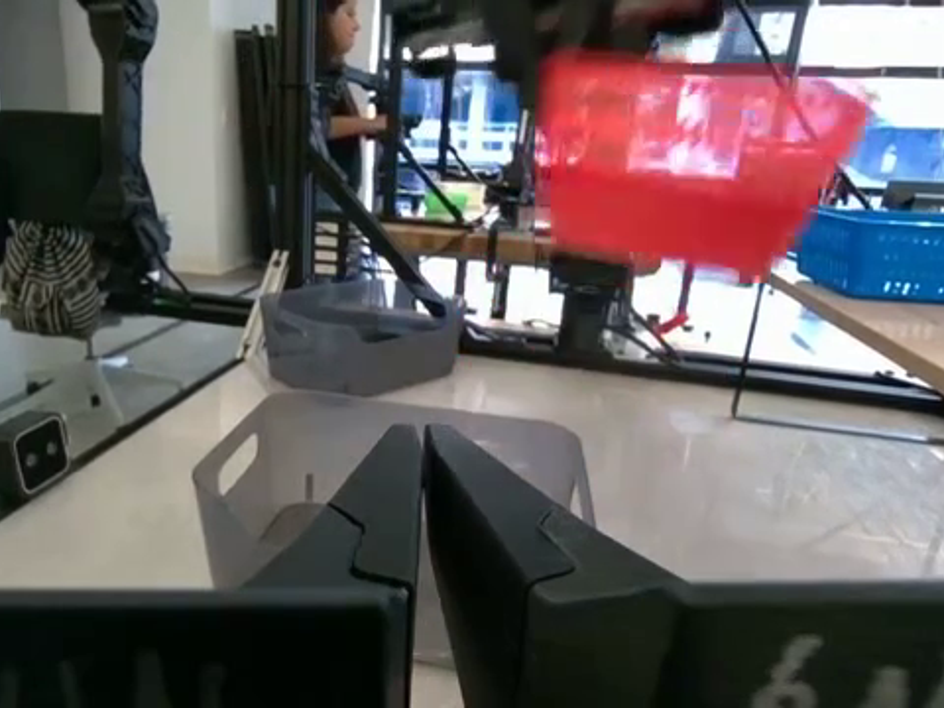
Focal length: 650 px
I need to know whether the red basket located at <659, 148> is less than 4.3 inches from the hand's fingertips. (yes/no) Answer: No.
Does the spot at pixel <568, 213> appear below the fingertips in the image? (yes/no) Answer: No.
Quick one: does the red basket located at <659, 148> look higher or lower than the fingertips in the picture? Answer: Higher.
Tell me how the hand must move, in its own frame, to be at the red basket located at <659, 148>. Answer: 4.5 inches to the right; 1.7 inches up; 8.1 inches forward.
